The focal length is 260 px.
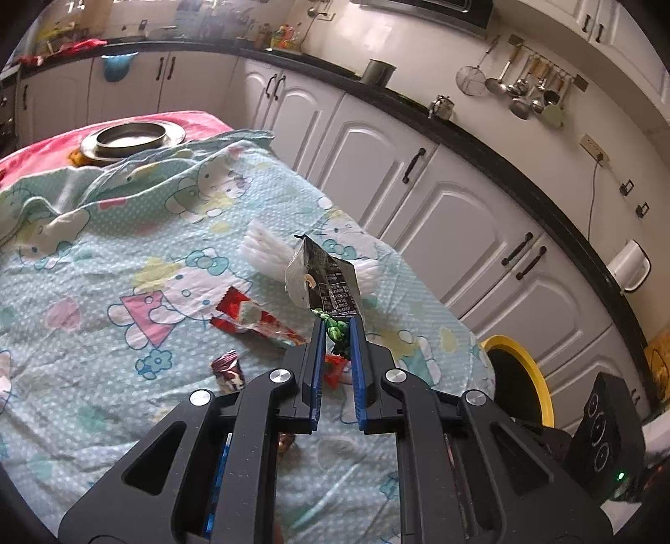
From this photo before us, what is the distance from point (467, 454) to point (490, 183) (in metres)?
0.725

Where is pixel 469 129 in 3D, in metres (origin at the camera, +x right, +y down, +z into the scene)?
(0.651, -0.662, 0.998)

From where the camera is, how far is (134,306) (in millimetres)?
154

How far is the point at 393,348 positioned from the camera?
24.0 centimetres

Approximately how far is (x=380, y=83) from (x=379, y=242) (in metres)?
1.033

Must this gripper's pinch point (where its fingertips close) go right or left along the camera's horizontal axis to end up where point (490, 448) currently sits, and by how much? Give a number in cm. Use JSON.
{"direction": "right", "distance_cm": 4.0}

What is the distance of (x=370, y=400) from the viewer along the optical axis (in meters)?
0.073

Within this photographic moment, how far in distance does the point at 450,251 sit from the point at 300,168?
680mm

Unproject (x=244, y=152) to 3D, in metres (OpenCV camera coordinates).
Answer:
(-0.147, -0.186, 0.374)

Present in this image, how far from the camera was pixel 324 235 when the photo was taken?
318 mm

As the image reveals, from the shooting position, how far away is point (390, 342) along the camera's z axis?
0.801 feet

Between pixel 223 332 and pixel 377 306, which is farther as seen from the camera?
pixel 377 306

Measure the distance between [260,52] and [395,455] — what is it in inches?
58.58

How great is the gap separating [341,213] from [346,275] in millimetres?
221

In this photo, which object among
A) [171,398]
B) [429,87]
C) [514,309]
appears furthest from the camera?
[429,87]

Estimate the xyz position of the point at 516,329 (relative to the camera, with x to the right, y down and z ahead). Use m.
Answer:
(0.574, 0.199, 0.648)

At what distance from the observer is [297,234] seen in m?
0.296

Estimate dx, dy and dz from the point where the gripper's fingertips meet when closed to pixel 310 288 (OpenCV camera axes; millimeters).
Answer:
(-13, -23, 7)

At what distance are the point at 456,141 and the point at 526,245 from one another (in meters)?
0.348

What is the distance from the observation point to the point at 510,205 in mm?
572

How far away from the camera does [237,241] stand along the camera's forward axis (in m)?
0.251

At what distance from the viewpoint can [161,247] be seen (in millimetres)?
204

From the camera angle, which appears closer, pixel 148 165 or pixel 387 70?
pixel 148 165

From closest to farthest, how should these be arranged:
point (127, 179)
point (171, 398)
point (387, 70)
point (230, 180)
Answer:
point (171, 398) < point (127, 179) < point (230, 180) < point (387, 70)

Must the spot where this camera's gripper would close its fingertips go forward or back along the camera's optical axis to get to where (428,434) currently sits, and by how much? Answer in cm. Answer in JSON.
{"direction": "back", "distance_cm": 7.7}

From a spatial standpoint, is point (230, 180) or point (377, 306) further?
point (230, 180)

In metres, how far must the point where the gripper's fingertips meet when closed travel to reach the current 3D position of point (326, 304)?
0.016
